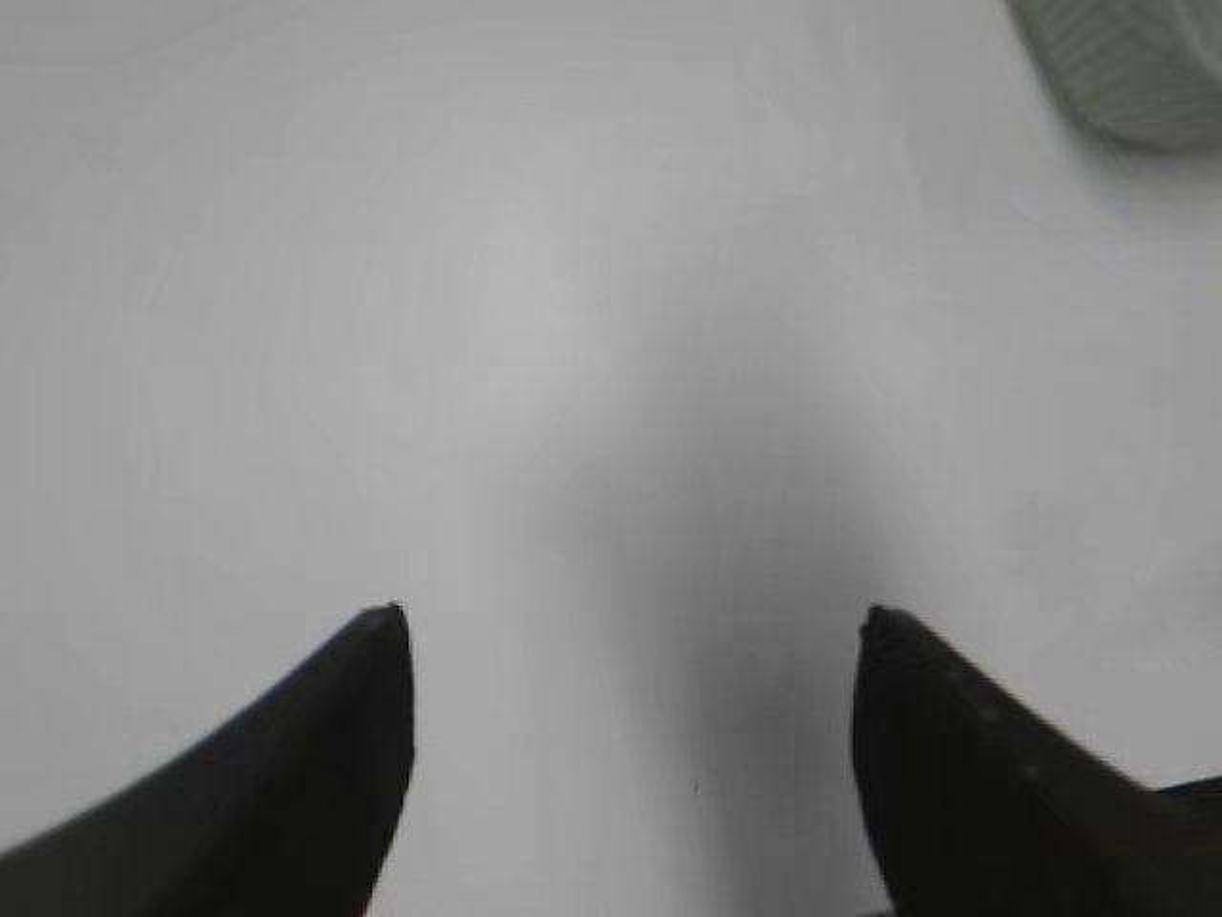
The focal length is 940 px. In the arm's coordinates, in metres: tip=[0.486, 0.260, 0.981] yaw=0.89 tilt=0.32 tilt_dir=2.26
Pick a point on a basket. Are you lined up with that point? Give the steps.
Basket: pixel (1127, 65)
Spot straight below the gripper: (581, 487)
Error right in the picture ≈ 0.148 m
Error up in the picture ≈ 0.125 m
Picture right, in the arm's axes = (cos(yaw), sin(yaw)) = (cos(0.89), sin(0.89)) = (0.629, 0.777)
Picture up, in the arm's axes = (-sin(yaw), cos(yaw)) = (-0.777, 0.629)
Move = error right × picture right + error up × picture up = 0.148 × (0.629, 0.777) + 0.125 × (-0.777, 0.629) = (-0.004, 0.194) m
Target = tip + move = (0.486, 0.260) + (-0.004, 0.194) = (0.482, 0.454) m
Distance to move = √((-0.004)² + 0.194²) = 0.194 m
Lined up (within 0.02 m)? 0.194 ≥ 0.02, so no
